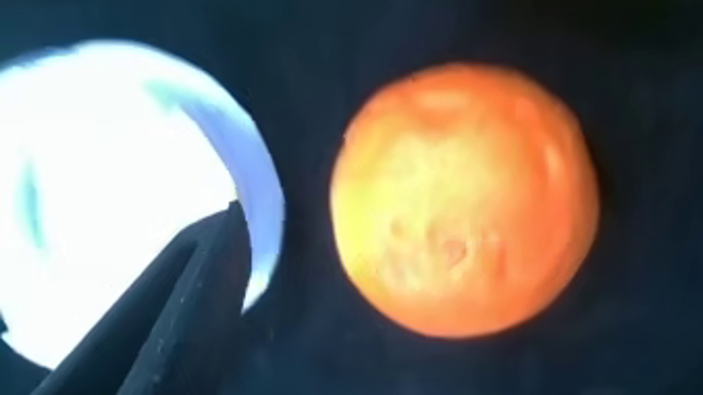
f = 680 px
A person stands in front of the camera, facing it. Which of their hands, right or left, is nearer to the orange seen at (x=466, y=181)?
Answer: Left
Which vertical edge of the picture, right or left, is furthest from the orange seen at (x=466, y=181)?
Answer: Left
